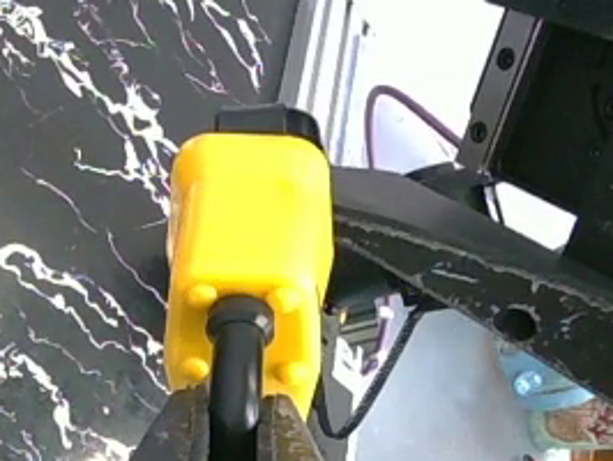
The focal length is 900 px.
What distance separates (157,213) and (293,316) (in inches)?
15.47

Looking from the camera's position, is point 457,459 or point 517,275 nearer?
point 517,275

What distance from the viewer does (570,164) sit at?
23.6 centimetres

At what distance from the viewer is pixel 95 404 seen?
1.438ft

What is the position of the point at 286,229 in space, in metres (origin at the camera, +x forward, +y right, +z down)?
(0.148, -0.003, 0.000)

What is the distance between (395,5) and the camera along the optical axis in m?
0.85

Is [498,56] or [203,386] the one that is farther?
[498,56]

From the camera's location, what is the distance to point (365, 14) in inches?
34.10

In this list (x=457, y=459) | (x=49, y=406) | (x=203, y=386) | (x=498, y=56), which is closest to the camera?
(x=203, y=386)

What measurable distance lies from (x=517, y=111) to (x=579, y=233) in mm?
44

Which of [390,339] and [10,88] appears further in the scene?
[390,339]

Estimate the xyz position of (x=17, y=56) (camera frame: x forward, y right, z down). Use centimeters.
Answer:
(46.0, -14.9, -8.9)

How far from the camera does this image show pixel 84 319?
1.471 ft

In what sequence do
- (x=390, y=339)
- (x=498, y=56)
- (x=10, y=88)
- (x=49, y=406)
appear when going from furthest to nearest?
(x=390, y=339) → (x=10, y=88) → (x=49, y=406) → (x=498, y=56)

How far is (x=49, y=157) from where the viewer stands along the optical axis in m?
0.46

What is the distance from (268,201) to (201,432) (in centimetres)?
4.6

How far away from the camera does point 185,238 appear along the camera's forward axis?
5.76 inches

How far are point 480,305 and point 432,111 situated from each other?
2.534 feet

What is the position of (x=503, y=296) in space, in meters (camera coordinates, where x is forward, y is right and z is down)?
(0.197, 0.042, 0.014)

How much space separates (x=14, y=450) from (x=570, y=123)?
279 millimetres

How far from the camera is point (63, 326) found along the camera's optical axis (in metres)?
0.43

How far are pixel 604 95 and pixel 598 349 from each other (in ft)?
0.23

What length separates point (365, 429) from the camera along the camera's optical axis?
0.66 metres
